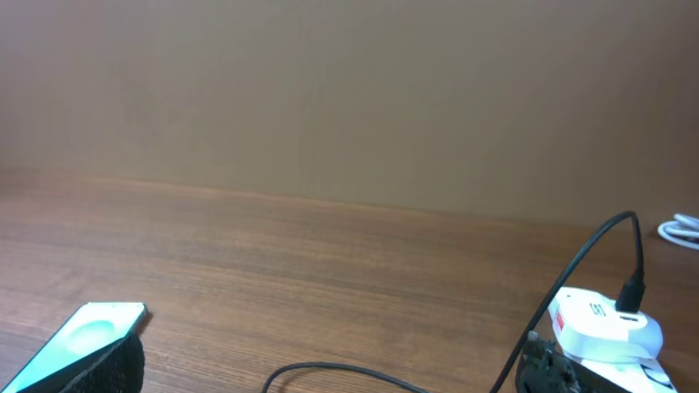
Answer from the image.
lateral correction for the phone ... Left
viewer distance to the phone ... 36.6cm
